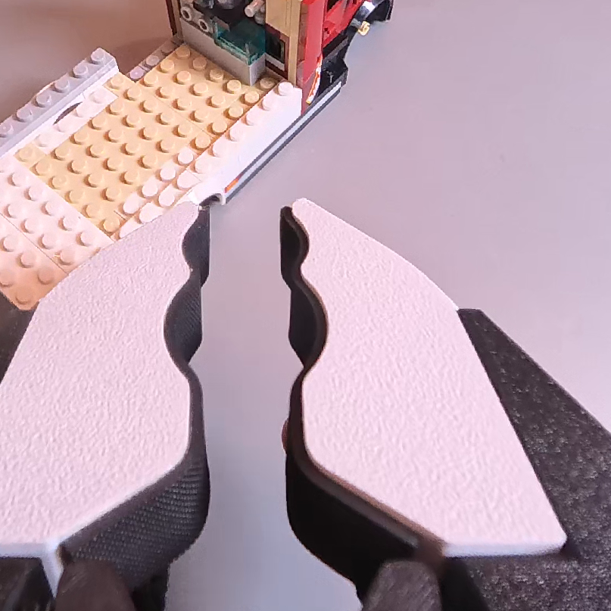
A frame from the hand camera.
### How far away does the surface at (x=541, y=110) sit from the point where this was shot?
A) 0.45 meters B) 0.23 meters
B)

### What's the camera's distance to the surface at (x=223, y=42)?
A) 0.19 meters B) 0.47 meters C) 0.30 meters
A)

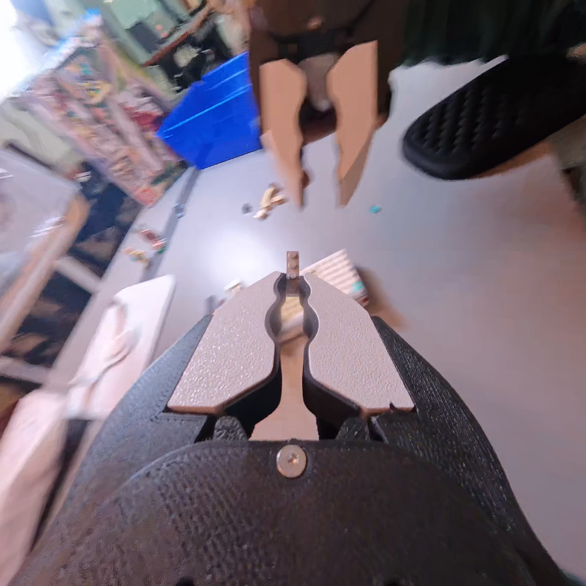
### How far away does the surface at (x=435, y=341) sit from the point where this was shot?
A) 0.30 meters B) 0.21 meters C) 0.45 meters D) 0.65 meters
B)

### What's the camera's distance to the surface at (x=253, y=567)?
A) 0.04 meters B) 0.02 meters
A)

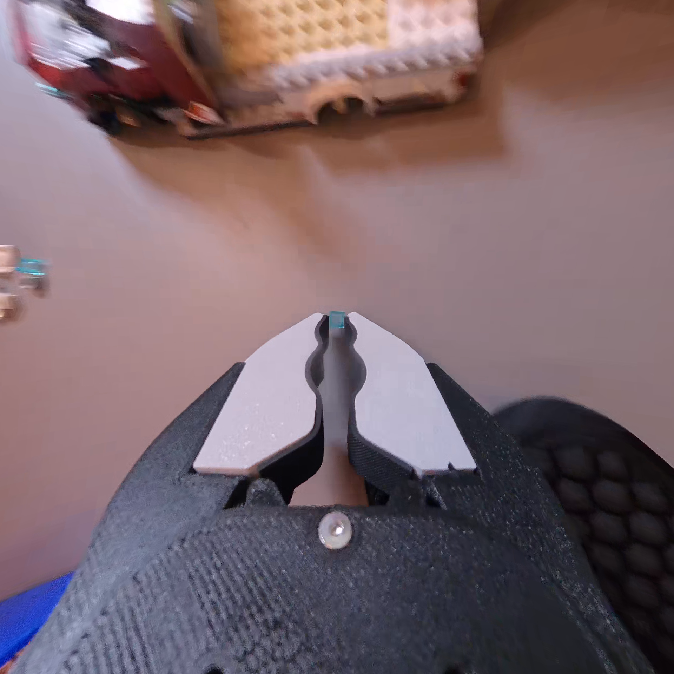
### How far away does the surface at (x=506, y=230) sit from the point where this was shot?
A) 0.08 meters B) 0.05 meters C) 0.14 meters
C)

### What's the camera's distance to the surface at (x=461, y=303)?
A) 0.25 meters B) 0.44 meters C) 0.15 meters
C)

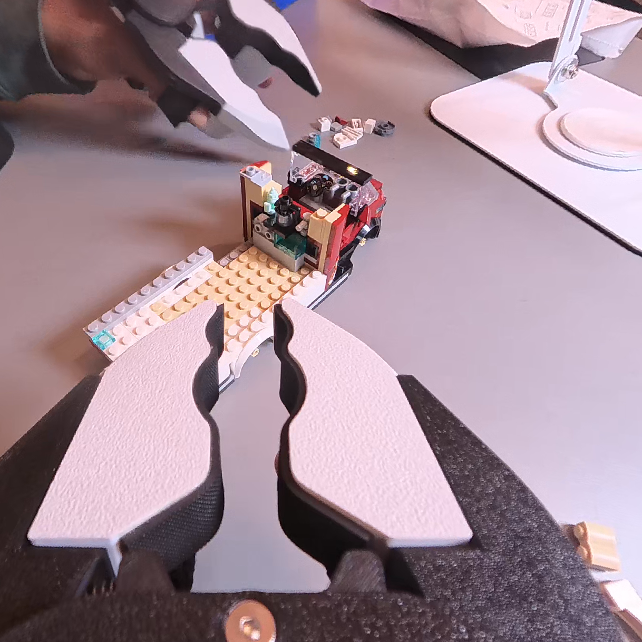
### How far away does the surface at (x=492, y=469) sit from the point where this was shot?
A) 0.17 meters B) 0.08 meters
B)

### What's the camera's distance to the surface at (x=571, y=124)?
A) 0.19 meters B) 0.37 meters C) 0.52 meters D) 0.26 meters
B)

